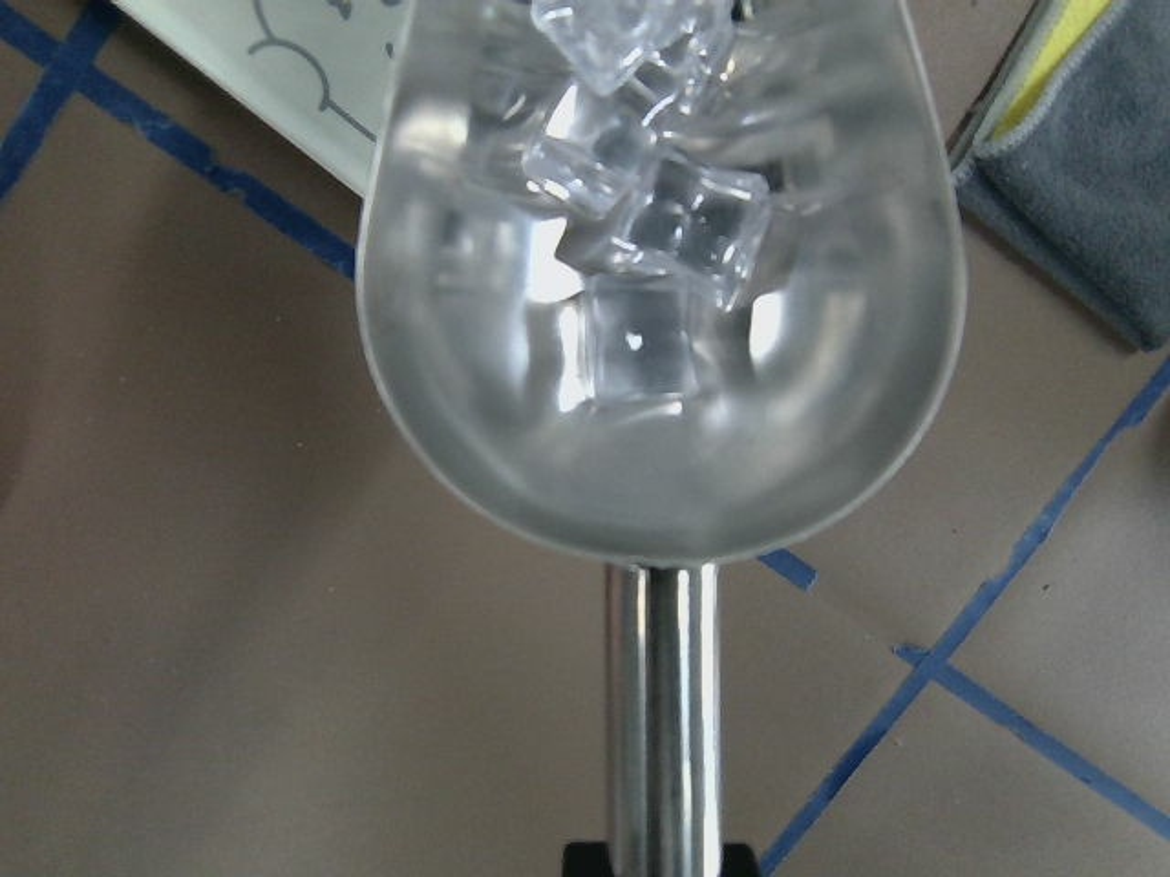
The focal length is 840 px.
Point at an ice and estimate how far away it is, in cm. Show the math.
Position in the image: (640, 355)
Opposite edges: (638, 277), (640, 401)
Span in the image = √((640 − 638)² + (401 − 277)²) = 124 px
Real span ≈ 2.1 cm
Depth = focal length × real span / span in the image = 840 × 2.1 / 124 = 14.2 cm
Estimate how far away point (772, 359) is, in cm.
13.7
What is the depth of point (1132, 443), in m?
0.36
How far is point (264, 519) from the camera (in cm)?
30.8
